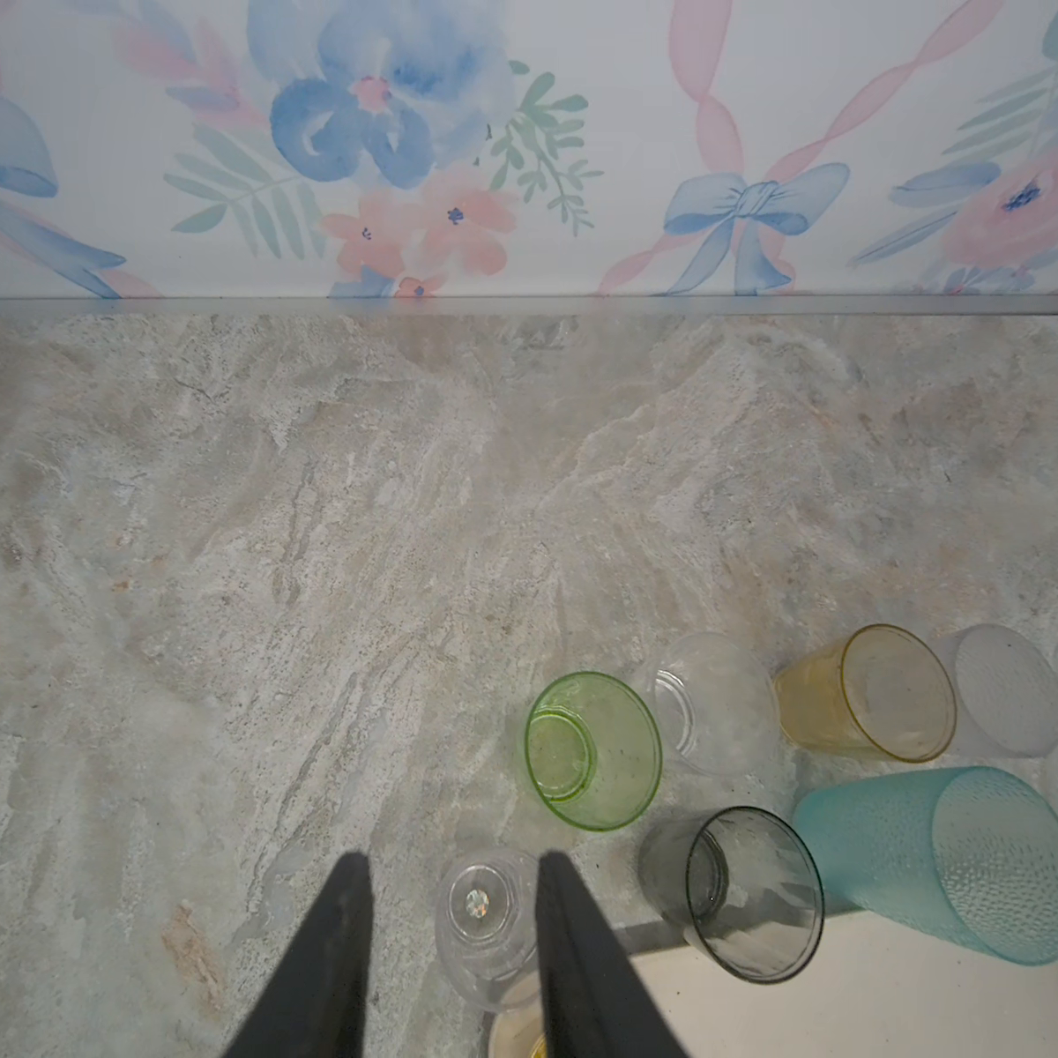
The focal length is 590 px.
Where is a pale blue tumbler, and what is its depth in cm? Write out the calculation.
Position in the image: (946, 850)
Endpoints: (916, 928), (975, 767)
Span in the image = sqrt((975 - 916)^2 + (928 - 767)^2) = 171 px
Actual span ≈ 8.0 cm
Distance = focal length * actual span / span in the image = 590 * 8.0 / 171 = 27.6 cm
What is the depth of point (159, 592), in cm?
37.0
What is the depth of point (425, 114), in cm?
37.1
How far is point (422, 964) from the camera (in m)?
0.325
